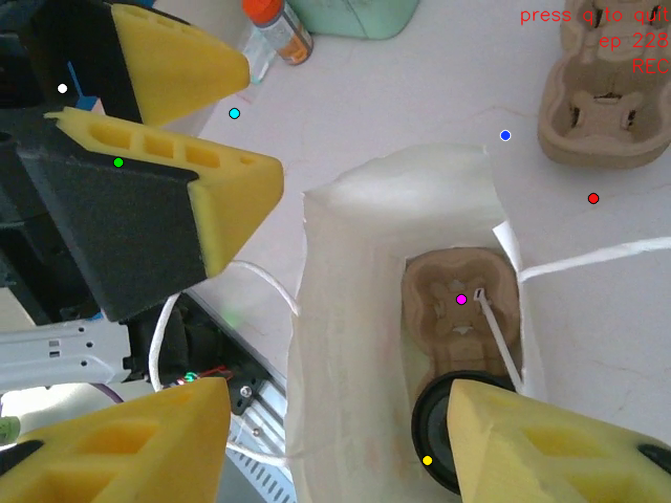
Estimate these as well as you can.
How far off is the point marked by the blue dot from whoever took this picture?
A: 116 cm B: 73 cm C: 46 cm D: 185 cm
C
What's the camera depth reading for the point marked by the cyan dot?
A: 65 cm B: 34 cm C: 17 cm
A
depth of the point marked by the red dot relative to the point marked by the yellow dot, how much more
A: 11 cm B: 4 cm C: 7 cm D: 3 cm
A
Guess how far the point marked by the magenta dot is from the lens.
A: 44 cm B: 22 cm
A
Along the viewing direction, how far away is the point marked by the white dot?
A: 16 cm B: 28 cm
A
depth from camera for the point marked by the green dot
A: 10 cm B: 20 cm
A
